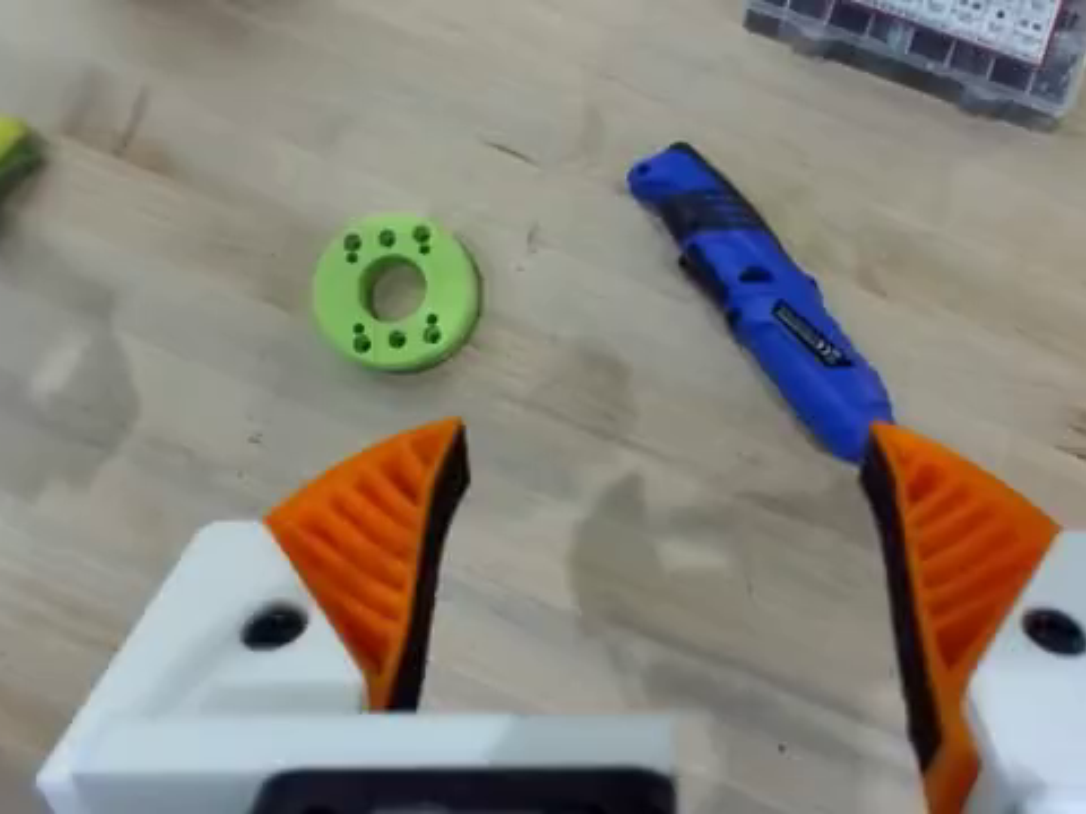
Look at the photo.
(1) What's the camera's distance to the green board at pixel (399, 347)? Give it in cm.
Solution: 47.0 cm
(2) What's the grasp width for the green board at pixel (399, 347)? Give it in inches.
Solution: 3.6 in
